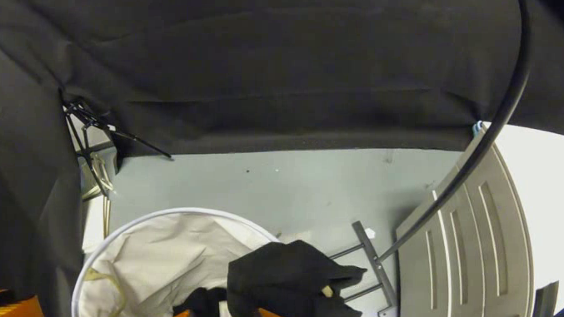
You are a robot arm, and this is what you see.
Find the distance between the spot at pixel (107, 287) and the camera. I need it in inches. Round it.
12 in
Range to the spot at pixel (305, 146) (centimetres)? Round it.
111 cm
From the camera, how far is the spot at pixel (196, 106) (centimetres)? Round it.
91 cm
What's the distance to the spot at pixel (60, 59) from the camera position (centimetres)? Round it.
63 cm
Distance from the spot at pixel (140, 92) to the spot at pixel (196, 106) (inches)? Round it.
8 in
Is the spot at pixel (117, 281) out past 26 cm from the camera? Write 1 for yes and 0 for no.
1
